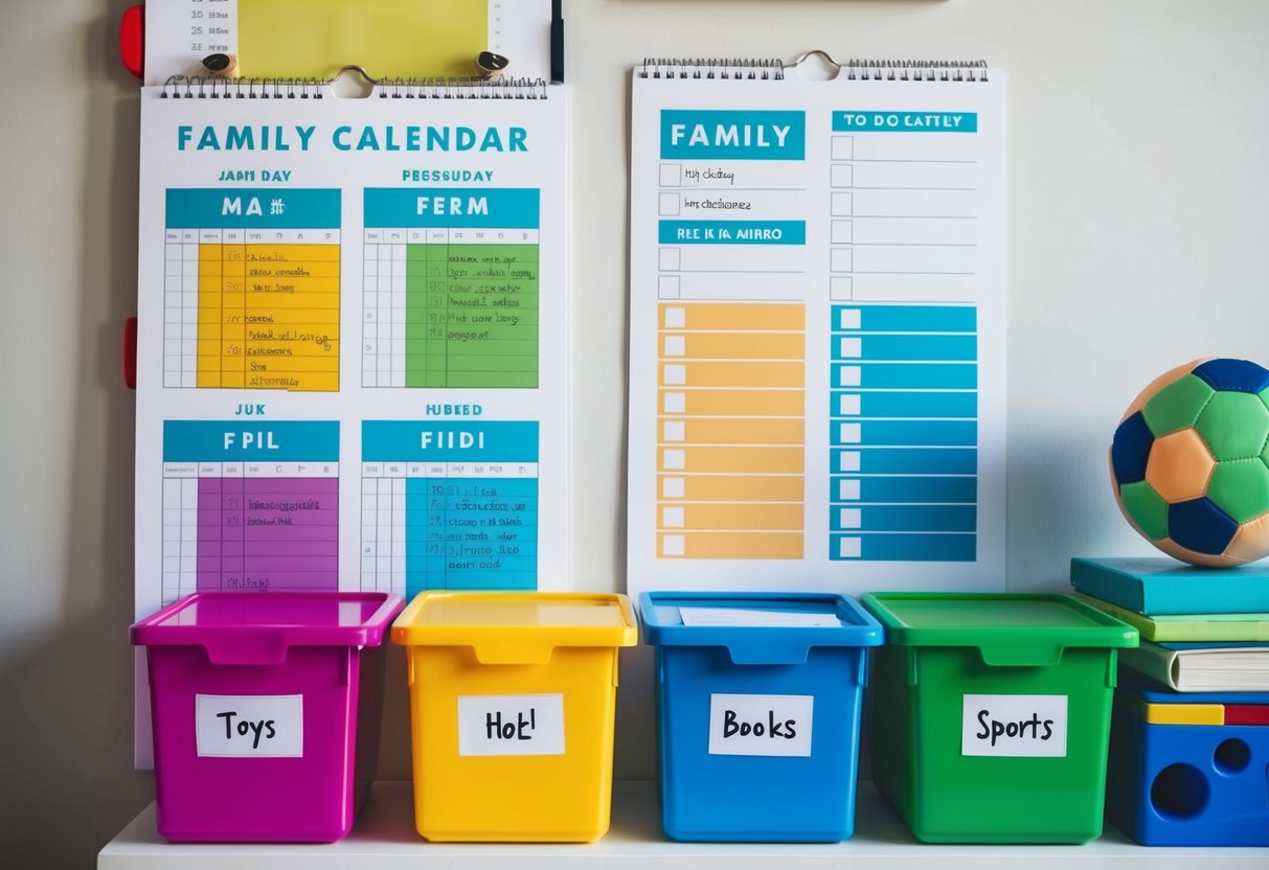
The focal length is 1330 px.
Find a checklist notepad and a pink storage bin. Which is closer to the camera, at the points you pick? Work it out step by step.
Checklist notepad: at (815, 327), depth ≈ 97.2 cm
Pink storage bin: at (266, 712), depth ≈ 83.8 cm
Comparison: 83.8 < 97.2
Answer: pink storage bin
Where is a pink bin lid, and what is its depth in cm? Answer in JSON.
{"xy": [268, 623], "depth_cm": 85.0}
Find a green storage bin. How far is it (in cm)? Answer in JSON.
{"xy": [994, 714], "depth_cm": 83.8}
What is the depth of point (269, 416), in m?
0.965
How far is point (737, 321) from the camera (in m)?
0.970
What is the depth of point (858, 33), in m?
0.984
